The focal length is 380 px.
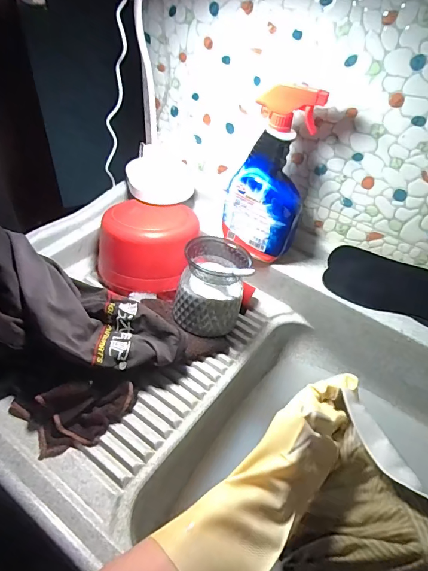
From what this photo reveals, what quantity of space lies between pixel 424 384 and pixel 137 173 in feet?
1.989

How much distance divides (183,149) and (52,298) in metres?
0.401

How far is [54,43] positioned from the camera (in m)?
1.489

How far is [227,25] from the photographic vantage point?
55.6cm

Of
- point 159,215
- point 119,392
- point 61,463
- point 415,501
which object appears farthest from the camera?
point 159,215

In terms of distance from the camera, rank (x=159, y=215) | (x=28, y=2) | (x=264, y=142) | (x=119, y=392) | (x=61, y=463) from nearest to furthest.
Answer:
(x=61, y=463) < (x=119, y=392) < (x=264, y=142) < (x=159, y=215) < (x=28, y=2)

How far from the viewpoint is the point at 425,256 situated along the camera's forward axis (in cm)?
57.9

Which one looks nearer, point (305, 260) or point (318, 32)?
point (318, 32)

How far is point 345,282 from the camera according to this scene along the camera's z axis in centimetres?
62.7

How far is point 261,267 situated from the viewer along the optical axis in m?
0.661

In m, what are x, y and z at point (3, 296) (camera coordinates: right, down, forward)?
(-0.262, 0.014, 0.477)

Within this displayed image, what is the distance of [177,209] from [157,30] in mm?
286

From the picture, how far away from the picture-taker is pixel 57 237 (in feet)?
2.092

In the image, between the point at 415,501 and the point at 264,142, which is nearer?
the point at 415,501

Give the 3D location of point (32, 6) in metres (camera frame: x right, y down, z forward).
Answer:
(-0.632, -0.970, 1.334)

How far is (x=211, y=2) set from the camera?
0.551 m

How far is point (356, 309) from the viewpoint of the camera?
60.0cm

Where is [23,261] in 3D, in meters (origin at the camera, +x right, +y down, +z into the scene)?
(-0.250, -0.032, 0.502)

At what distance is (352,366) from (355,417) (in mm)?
235

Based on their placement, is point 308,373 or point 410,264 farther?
point 308,373

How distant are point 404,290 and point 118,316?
17.29 inches

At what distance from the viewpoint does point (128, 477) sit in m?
0.435

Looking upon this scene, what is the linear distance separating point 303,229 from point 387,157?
182mm
